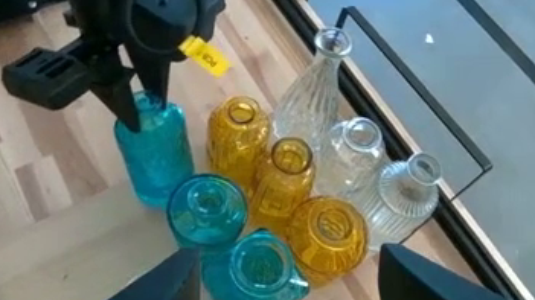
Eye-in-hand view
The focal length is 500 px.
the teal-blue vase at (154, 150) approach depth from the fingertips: 31.9 cm
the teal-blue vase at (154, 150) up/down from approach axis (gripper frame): Down: 6.9 cm
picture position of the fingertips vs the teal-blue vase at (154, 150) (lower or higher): Lower
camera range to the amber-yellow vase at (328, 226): 40.9 cm
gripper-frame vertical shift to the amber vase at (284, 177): Down: 8.7 cm
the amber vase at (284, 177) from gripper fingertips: 31.2 cm
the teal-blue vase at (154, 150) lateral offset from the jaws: Left: 8.9 cm
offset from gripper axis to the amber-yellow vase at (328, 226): Right: 5.8 cm, then down: 12.1 cm
